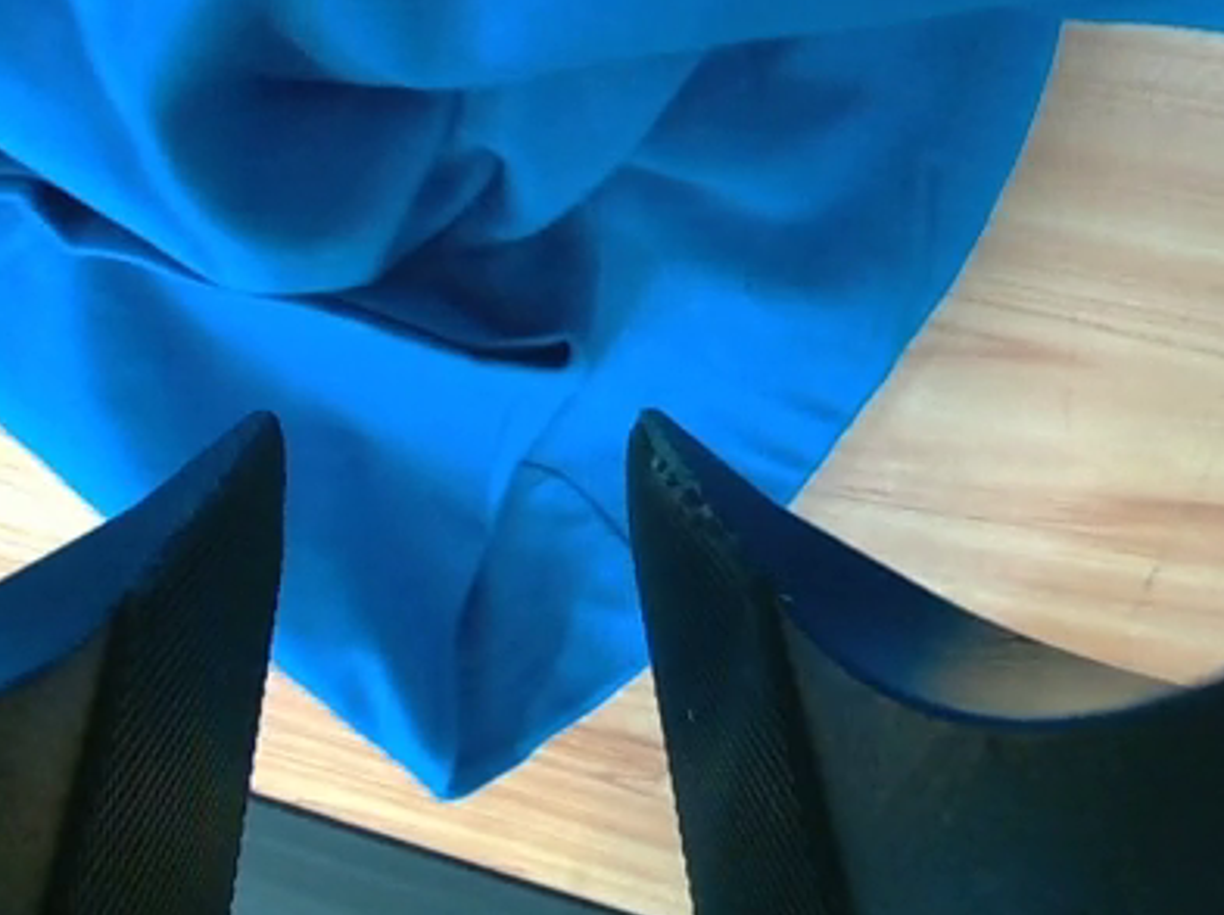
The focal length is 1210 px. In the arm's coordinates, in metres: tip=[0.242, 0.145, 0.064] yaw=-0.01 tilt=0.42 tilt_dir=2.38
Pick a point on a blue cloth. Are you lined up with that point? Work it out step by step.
Blue cloth: pixel (450, 4)
Where the gripper would land: (533, 296)
Gap right in the picture ≈ -0.004 m
Gap up in the picture ≈ 0.053 m
Picture right, in the arm's axes = (cos(yaw), sin(yaw)) = (cos(-0.01), sin(-0.01)) = (1.000, -0.010)
Picture up, in the arm's axes = (-sin(yaw), cos(yaw)) = (0.010, 1.000)
Move = gap right * picture right + gap up * picture up = -0.004 * (1.000, -0.010) + 0.053 * (0.010, 1.000) = (-0.003, 0.053) m
Goal = tip + move = (0.242, 0.145) + (-0.003, 0.053) = (0.239, 0.198) m
Distance to move = sqrt((-0.003)^2 + 0.053^2) = 0.053 m
Lined up (within 0.02 m)? 0.053 >= 0.02, so no
